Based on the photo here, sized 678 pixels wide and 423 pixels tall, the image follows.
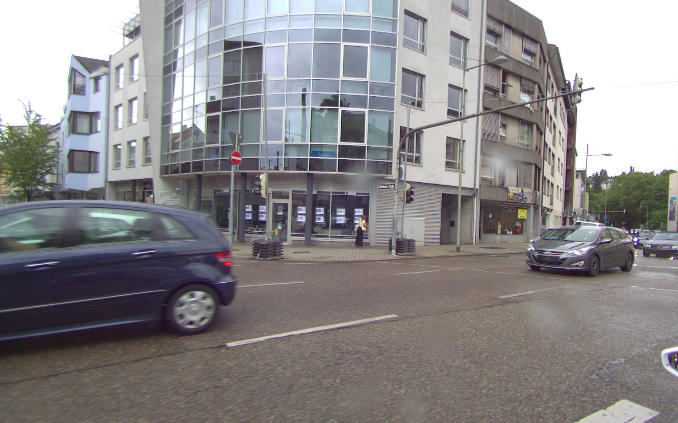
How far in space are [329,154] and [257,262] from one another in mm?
12592

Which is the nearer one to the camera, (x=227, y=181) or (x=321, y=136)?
(x=321, y=136)

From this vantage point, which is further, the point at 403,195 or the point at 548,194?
the point at 548,194

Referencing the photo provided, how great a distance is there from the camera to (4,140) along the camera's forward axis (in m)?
32.9

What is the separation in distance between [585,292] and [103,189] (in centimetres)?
3281

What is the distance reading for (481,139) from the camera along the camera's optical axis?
73.4 ft

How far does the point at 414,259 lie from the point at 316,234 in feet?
21.0

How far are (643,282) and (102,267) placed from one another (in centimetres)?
1145

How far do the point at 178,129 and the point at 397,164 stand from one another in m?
13.3

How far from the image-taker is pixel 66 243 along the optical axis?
3894mm

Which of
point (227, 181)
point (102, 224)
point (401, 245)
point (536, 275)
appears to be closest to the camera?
point (102, 224)

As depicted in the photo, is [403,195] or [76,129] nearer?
[403,195]

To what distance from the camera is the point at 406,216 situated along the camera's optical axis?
1850 centimetres

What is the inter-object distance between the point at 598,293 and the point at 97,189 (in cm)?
3695

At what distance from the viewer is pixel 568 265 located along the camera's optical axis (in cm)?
1033

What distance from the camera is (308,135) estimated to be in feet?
55.3

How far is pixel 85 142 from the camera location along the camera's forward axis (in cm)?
3098

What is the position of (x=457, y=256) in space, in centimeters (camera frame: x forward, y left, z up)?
(1439, -478, -169)

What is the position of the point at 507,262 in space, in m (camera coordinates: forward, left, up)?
(12.60, -6.01, -1.67)

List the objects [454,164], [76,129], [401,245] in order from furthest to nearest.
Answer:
[76,129] → [454,164] → [401,245]

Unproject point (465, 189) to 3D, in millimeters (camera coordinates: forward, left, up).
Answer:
(21993, -7866, 1501)

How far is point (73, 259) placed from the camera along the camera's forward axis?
3.62 m

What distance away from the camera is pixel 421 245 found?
17.8 meters
